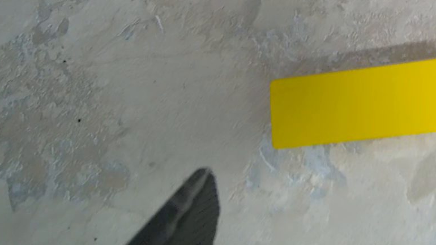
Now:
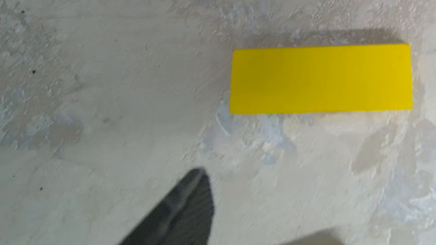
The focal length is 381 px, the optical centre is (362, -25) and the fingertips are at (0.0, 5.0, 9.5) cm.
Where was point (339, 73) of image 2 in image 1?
[383, 94]
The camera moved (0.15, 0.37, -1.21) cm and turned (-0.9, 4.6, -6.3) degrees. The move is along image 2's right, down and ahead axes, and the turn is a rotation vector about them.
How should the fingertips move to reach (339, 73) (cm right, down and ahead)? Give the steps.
Match in image 1: (383, 94)
Lens distortion: small
Corrected for the turn = (383, 94) rotated by (0.9, -4.6, 6.3) degrees = (340, 87)
Shift in y = 87 - 73 = 14 px
Pixels from centre = 87 - (-25) = 112 px
Depth = (focal length * move down - pixels from centre * move ahead) / shift = (381 * 0.37 - 112 * (-1.21)) / 14 = (140.97 - (-135.52)) / 14 = 276.49 / 14 = 19.7 cm
Right of the camera: about -1.2 cm
Down from the camera: about 4.8 cm
Offset = (right, down, depth) - fingertips = (-1.2, 4.8, 19.7) - (0.0, 5.0, 9.5) = (-1.2, -0.2, 10.2) cm
Between the fingers? no
